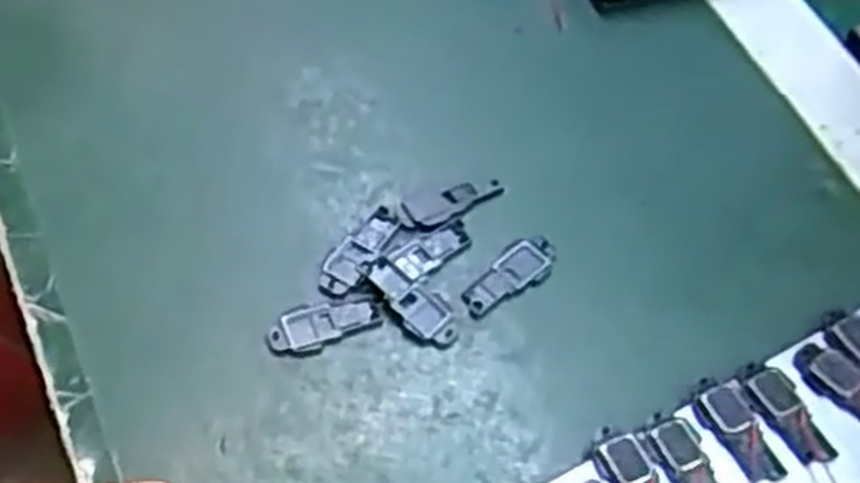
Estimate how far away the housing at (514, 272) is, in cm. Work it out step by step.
Edge pixels: (462, 301), (552, 247)
True size ~ 3.7 cm
Apparent size = sqrt((552 - 462)**2 + (301 - 247)**2) = 105 px
Focal length ~ 1050 px
Depth = focal length * true size / apparent size = 1050 * 3.7 / 105 = 37.0 cm
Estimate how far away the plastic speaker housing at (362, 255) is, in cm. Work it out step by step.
Edge pixels: (320, 291), (397, 215)
True size ~ 3.8 cm
Apparent size = sqrt((397 - 320)**2 + (291 - 215)**2) = 108 px
Depth = focal length * true size / apparent size = 1050 * 3.8 / 108 = 36.9 cm
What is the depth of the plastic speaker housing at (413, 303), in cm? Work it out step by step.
Edge pixels: (376, 263), (452, 343)
True size ~ 3.8 cm
Apparent size = sqrt((452 - 376)**2 + (343 - 263)**2) = 110 px
Depth = focal length * true size / apparent size = 1050 * 3.8 / 110 = 36.3 cm
